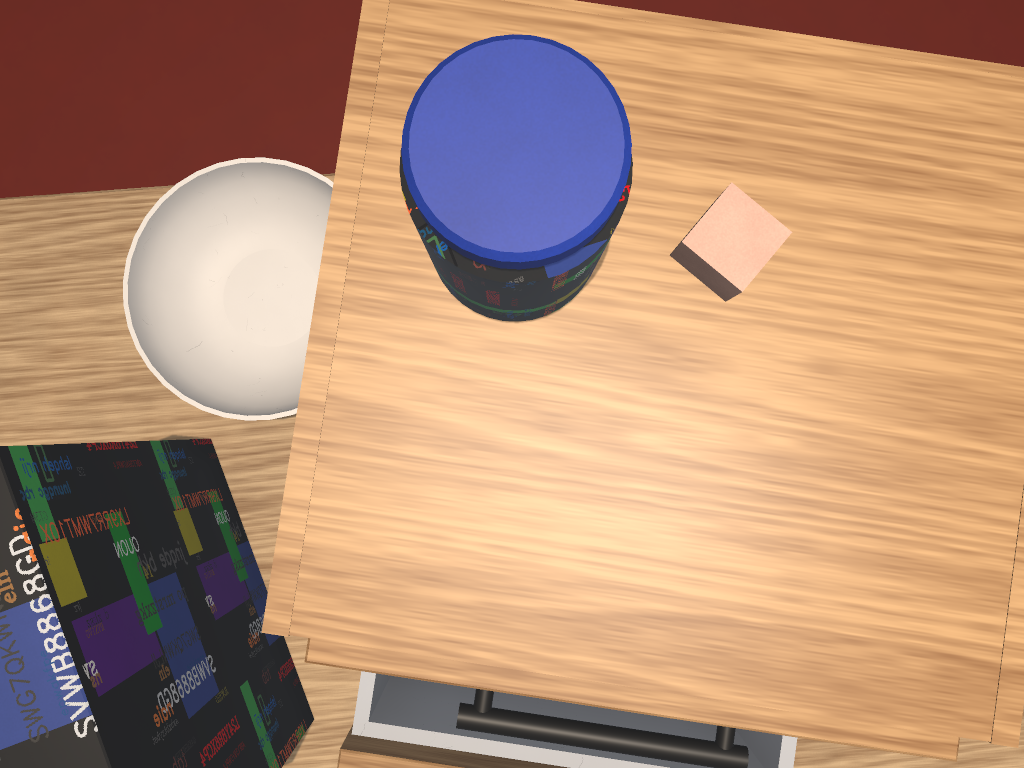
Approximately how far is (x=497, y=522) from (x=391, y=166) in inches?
5.29

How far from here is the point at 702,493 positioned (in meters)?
0.360

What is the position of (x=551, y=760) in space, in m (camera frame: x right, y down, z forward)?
(0.021, 0.203, 0.542)

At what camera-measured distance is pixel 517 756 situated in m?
0.542

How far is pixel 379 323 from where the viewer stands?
362 mm

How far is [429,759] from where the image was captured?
1.709ft

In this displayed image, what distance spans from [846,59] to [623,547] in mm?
195

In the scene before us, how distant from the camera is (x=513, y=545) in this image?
35.9 cm

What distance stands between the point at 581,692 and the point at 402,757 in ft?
0.617

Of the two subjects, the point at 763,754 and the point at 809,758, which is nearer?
the point at 763,754

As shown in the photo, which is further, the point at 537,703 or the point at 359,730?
the point at 537,703

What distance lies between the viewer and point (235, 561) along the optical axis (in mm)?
625

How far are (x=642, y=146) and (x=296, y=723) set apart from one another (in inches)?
17.07

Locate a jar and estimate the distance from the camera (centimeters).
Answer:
(516, 173), 24.2 centimeters

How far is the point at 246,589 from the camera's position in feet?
2.052

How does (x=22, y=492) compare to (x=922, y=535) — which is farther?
(x=22, y=492)

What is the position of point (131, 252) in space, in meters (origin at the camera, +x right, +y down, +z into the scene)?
(-0.238, -0.082, 0.627)

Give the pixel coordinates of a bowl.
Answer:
(230, 285)

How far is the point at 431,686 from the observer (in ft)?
2.073
